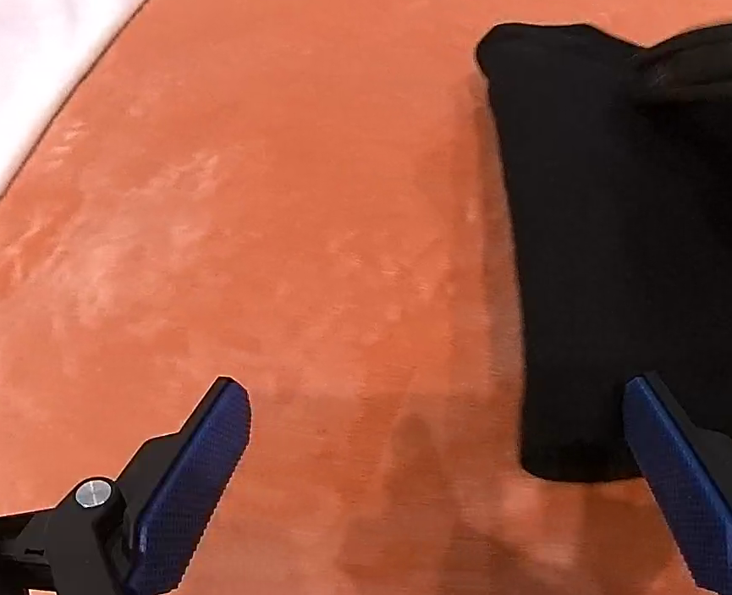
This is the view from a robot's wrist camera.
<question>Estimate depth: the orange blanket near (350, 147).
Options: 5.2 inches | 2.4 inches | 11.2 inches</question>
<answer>11.2 inches</answer>
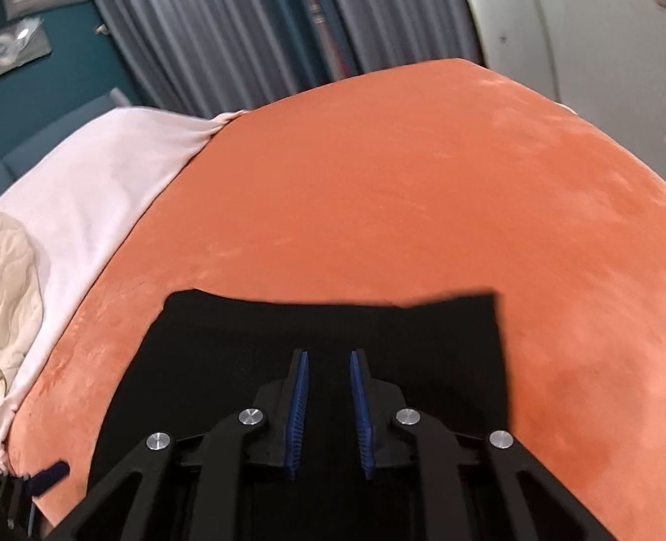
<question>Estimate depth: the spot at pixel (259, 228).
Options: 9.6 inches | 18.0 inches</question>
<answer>18.0 inches</answer>
